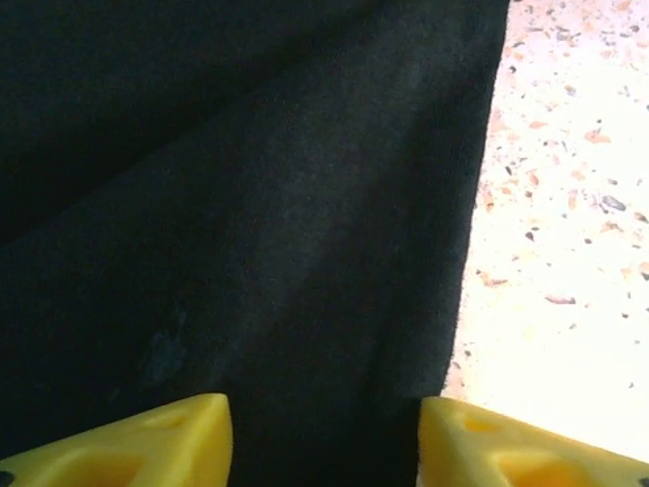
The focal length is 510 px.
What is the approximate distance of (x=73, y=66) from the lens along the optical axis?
0.364ft

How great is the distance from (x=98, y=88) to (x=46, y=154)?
18mm

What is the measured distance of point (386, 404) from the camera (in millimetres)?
95

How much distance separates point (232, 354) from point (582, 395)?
0.223ft

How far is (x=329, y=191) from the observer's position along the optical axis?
0.11 metres

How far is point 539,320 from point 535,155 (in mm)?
38

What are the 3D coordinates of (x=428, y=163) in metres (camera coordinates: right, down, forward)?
(0.023, -0.017, 0.111)

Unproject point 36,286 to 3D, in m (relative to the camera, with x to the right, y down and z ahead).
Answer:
(-0.056, 0.008, 0.098)

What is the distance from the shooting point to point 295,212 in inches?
4.10

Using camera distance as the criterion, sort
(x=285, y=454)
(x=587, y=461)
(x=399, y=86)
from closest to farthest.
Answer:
(x=587, y=461) < (x=285, y=454) < (x=399, y=86)

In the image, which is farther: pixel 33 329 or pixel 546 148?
pixel 546 148

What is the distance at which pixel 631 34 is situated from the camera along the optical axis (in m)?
0.13

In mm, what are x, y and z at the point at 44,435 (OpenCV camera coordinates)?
(-50, 34, 90)

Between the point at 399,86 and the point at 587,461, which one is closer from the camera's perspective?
the point at 587,461

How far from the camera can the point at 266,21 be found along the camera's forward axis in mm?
116

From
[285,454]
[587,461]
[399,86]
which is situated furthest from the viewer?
[399,86]

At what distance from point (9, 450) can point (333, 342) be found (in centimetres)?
6.0

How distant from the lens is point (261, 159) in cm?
10.7

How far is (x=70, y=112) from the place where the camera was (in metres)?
0.10

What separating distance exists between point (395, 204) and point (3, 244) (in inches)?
3.16

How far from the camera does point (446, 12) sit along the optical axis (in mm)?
123

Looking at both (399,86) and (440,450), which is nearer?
(440,450)
